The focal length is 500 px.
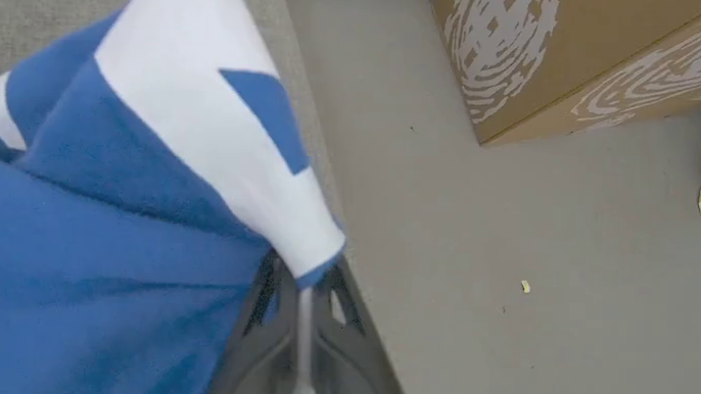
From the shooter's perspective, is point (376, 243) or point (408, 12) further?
point (408, 12)

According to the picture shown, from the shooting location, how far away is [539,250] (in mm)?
651

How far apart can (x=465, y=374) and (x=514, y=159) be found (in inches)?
11.18

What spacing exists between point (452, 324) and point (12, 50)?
505 millimetres

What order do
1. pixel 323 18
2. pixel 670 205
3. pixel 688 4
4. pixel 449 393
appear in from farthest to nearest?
pixel 670 205, pixel 323 18, pixel 449 393, pixel 688 4

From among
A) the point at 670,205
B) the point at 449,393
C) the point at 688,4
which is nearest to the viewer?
the point at 688,4

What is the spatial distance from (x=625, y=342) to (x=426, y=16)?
49.4 centimetres

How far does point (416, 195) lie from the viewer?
61.0 cm

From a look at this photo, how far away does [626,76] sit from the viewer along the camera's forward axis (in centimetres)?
53.6

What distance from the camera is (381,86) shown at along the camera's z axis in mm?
640

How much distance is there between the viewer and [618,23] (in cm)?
50.1

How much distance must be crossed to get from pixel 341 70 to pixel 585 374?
0.46 metres

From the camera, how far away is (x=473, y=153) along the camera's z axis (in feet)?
2.17

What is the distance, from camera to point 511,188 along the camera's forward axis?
2.184ft

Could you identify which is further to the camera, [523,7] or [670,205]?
[670,205]

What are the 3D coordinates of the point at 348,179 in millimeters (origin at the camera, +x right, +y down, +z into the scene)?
(-2, -20, 579)

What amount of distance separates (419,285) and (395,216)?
0.266 ft

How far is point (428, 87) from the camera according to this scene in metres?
0.67

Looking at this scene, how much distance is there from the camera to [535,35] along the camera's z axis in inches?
23.21

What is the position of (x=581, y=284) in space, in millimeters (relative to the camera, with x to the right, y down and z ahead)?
(289, 110, 661)

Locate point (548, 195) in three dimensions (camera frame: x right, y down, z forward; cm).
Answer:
(25.6, -0.2, 68.4)

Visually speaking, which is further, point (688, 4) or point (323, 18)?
point (323, 18)

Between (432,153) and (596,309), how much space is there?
283mm
